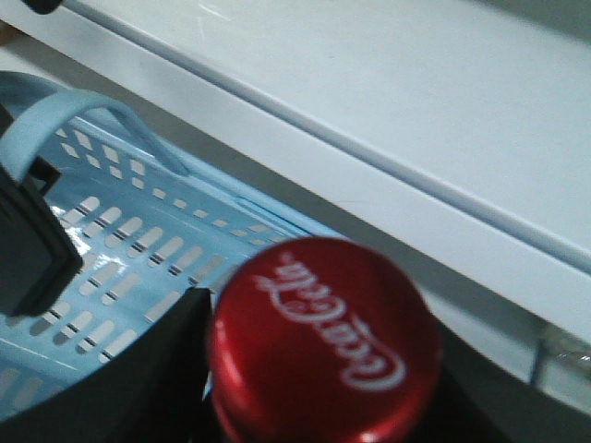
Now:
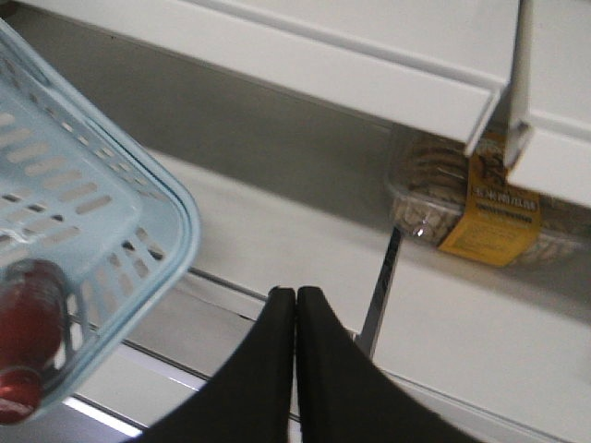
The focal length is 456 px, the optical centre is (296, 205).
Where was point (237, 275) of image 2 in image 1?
hidden
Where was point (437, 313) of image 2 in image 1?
out of view
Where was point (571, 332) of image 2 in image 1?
out of view
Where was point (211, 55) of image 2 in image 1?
[429, 252]
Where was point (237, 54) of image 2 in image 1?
[465, 262]
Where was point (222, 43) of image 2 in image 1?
[447, 246]
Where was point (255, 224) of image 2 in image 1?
hidden
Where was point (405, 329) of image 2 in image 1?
out of view
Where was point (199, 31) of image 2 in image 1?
[420, 227]
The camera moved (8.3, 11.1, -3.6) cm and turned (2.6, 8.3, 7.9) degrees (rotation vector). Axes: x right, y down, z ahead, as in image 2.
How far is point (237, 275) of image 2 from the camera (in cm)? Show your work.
In image 1: hidden, so can't triangulate
Depth by eye ~ 48.1 cm
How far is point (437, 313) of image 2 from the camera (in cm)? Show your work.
In image 1: out of view, so can't triangulate
Depth by eye ~ 47.4 cm
